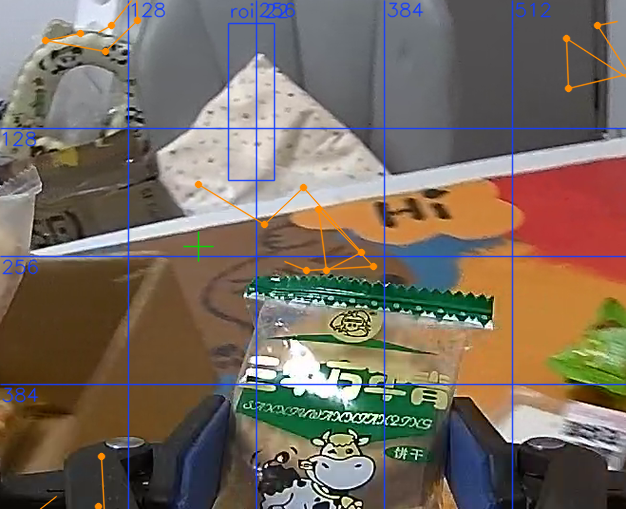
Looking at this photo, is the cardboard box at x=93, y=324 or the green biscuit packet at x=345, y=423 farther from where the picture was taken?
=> cardboard box
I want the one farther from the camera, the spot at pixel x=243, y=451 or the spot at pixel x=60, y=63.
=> spot at pixel x=60, y=63
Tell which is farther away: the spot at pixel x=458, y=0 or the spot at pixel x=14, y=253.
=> spot at pixel x=458, y=0
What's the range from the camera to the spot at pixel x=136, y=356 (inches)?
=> 10.3
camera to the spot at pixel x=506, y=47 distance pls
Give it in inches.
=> 75.8
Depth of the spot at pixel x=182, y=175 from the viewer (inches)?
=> 39.3
